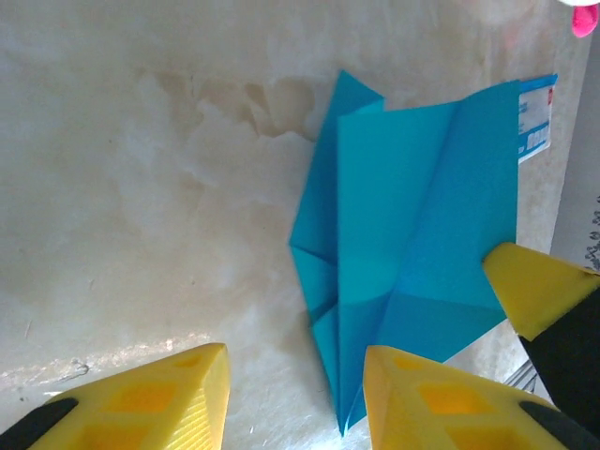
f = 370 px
<question>In this picture, how far from the camera is the spot at column 43, row 322 (cm)?</question>
<answer>about 11.2 cm</answer>
<question>How far off is the plane seen at column 413, row 243 from whoever took this picture (cm)?</question>
<answer>about 18.4 cm</answer>
<question>Quick one: depth of the spot at column 76, row 344 (cm)?</question>
<answer>about 12.0 cm</answer>
